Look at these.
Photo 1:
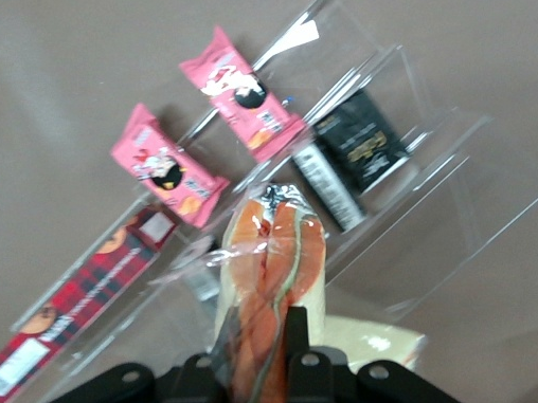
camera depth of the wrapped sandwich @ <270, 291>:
15 cm
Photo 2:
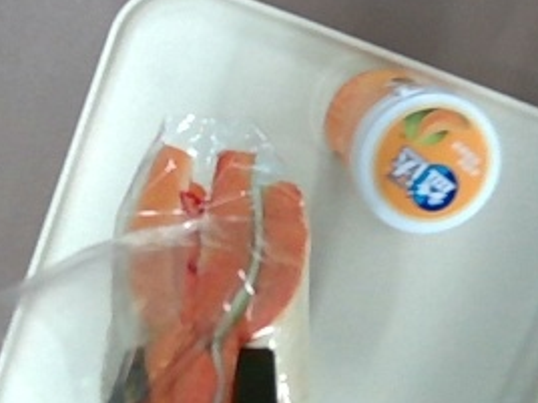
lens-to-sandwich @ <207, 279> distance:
16 cm
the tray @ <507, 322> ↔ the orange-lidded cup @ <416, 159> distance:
16 cm
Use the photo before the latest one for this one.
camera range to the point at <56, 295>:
39 cm
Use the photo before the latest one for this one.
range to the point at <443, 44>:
41 cm
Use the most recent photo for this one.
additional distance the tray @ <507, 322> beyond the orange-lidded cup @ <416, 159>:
12 cm
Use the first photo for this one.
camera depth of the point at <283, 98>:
44 cm
